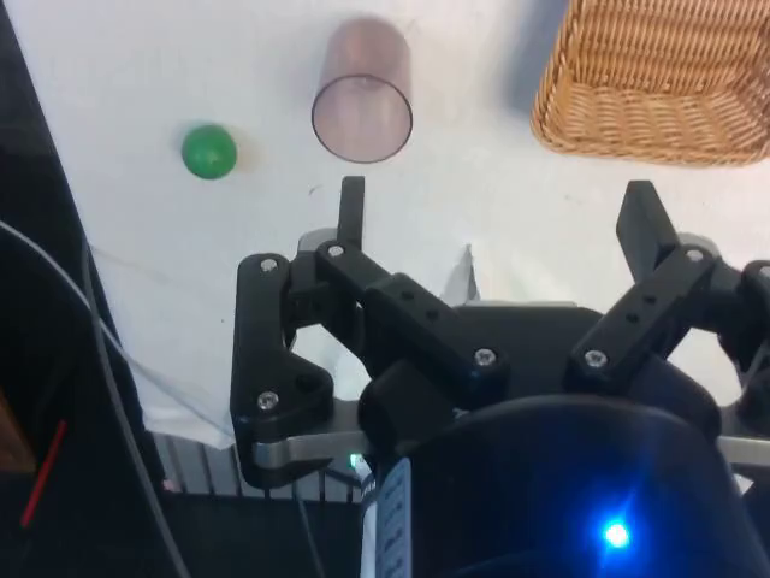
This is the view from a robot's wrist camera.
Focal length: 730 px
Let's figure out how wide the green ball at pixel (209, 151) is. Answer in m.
0.044 metres
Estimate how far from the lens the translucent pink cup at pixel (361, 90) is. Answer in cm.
47.9 centimetres
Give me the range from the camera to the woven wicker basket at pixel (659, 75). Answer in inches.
21.8 inches
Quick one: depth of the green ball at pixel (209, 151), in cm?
59.7 centimetres
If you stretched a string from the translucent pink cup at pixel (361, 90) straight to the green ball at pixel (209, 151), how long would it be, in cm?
17.4 centimetres
